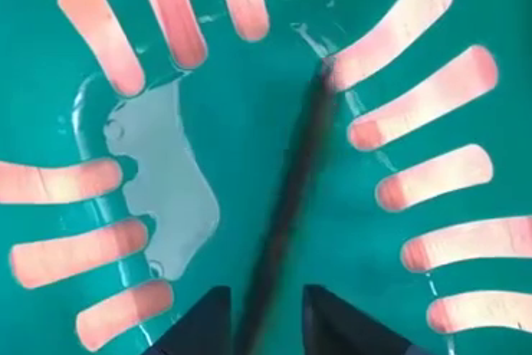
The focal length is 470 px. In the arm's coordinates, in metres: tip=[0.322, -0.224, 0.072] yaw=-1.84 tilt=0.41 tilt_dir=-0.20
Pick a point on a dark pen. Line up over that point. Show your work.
Dark pen: pixel (282, 209)
Going straight down, the gripper lands at: (259, 279)
Offset right in the image ≈ 0.009 m
Offset up in the image ≈ 0.030 m
Image right, in the arm's axes = (cos(yaw), sin(yaw)) = (cos(-1.84), sin(-1.84)) = (-0.266, -0.964)
Image up, in the arm's axes = (-sin(yaw), cos(yaw)) = (0.964, -0.266)
Move = offset right * image right + offset up * image up = 0.009 * (-0.266, -0.964) + 0.030 * (0.964, -0.266) = (0.027, -0.017) m
Target = tip + move = (0.322, -0.224) + (0.027, -0.017) = (0.349, -0.241) m
Distance to move = sqrt(0.027^2 + (-0.017)^2) = 0.032 m
Already lined up (within 0.02 m)? 0.032 >= 0.02, so no
